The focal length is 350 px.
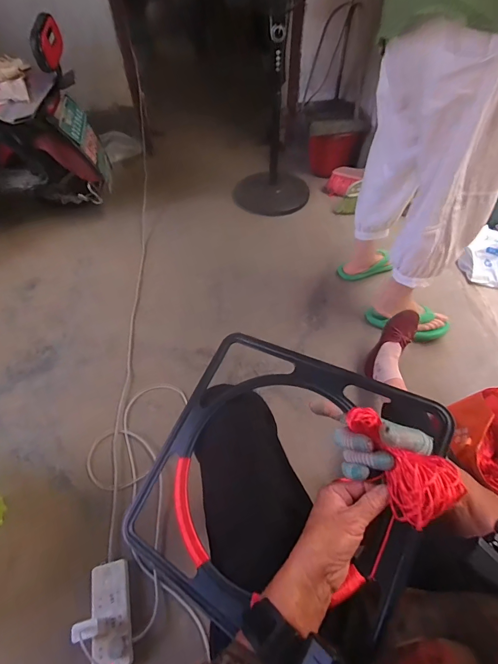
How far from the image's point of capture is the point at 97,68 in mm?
1803

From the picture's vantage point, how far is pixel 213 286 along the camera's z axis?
4.356 ft

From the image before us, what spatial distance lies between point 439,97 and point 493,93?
9.8 centimetres

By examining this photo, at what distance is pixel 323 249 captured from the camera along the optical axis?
1528 mm

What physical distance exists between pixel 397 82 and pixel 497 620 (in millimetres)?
1087

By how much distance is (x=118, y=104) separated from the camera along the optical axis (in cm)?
189.9

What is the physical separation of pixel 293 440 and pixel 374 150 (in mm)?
956

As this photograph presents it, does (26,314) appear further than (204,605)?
Yes

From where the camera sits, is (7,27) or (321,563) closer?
(321,563)

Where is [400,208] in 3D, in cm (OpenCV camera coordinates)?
(49.1, -39.8, 114.5)

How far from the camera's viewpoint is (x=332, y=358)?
49.11 inches

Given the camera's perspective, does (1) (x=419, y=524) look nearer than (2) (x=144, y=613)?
Yes

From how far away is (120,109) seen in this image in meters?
1.919

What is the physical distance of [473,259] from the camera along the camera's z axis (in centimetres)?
144.2

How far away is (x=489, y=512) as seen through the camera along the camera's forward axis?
38.4 centimetres

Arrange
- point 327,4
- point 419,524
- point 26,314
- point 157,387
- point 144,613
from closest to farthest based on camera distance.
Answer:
point 419,524 < point 144,613 < point 157,387 < point 26,314 < point 327,4

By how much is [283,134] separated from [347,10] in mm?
679

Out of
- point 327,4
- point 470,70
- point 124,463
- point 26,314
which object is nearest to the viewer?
point 470,70

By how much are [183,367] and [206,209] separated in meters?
1.162

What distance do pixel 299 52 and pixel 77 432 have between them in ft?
6.433

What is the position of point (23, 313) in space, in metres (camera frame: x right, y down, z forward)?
(-0.915, -0.075, 1.395)

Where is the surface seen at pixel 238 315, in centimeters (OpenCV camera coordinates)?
(-4.2, -6.5, 134.9)

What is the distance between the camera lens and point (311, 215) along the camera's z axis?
67.79 inches
